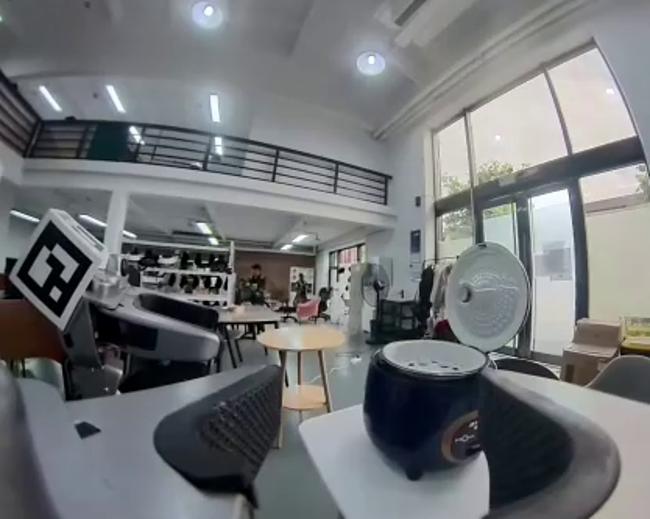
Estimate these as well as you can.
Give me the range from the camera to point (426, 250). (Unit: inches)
227.2 inches

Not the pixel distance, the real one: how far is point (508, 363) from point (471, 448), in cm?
126.9 centimetres

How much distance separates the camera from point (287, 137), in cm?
667.1 centimetres

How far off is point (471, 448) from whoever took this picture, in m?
0.356 metres

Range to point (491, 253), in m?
0.607 metres

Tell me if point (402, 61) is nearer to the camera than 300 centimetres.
no

